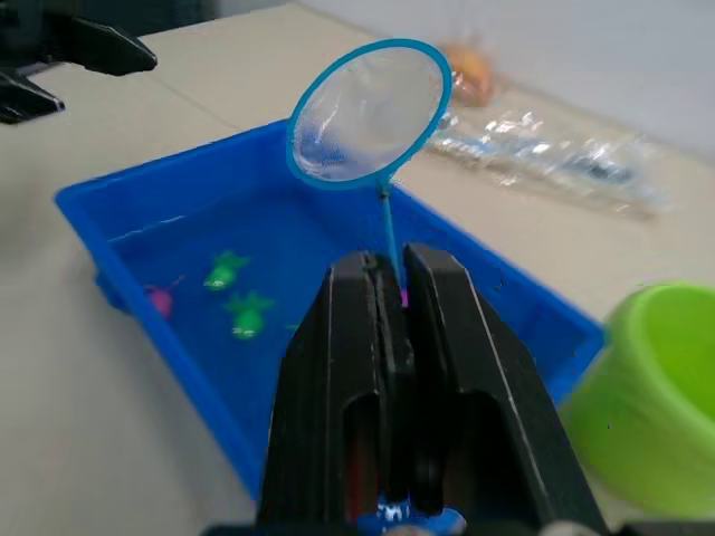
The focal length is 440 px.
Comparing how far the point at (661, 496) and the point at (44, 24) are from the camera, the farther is the point at (44, 24).
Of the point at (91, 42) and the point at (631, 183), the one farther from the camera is the point at (631, 183).
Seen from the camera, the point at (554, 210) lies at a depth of 18 inches.
